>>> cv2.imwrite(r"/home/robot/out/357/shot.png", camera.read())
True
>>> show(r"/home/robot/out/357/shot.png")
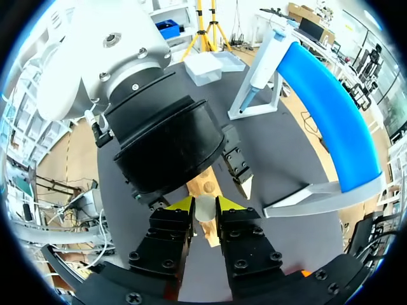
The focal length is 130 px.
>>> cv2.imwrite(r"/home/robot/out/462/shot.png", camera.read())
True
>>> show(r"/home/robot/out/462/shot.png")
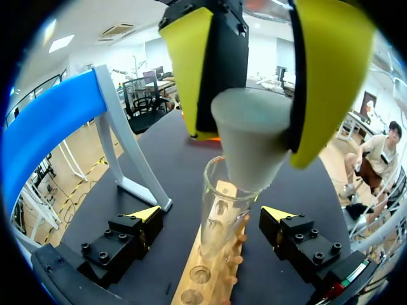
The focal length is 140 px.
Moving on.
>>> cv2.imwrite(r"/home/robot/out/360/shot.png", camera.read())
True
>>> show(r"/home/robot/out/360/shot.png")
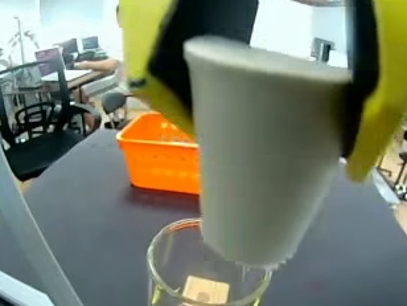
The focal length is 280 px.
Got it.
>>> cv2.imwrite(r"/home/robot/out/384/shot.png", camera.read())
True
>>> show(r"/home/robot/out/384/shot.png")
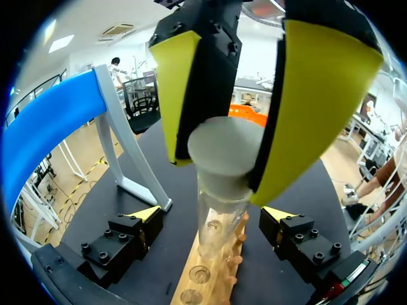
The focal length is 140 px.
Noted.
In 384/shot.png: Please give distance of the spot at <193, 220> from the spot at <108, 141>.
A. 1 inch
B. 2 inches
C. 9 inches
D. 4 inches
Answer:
C
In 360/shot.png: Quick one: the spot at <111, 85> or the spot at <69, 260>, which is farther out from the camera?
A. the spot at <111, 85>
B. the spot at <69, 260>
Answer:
A
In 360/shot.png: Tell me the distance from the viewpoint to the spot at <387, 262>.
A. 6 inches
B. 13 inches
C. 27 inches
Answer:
B
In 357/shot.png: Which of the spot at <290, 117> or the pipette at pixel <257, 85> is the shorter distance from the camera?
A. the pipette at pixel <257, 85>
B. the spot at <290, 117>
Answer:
A
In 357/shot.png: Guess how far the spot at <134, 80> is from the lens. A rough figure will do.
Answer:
3 inches.
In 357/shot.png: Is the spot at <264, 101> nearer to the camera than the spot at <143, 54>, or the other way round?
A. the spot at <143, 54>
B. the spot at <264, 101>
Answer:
A
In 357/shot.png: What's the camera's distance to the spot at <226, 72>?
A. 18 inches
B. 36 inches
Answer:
A
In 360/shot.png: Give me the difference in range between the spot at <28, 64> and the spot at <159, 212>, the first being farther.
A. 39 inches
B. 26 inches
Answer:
A
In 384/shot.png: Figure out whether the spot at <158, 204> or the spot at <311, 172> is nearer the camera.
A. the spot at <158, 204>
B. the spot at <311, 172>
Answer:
A
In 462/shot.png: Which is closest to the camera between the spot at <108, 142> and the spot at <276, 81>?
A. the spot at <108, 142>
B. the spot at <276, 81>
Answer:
A
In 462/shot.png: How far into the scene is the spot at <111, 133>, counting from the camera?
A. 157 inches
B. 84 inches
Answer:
B
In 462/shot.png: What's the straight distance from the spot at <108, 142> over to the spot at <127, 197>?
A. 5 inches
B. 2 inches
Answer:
A
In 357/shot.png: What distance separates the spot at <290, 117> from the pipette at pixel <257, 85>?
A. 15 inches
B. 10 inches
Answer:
B
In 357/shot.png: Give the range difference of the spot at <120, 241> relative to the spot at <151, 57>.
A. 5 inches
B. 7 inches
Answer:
B
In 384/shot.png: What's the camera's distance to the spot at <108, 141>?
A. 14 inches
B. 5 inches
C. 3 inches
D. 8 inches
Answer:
D
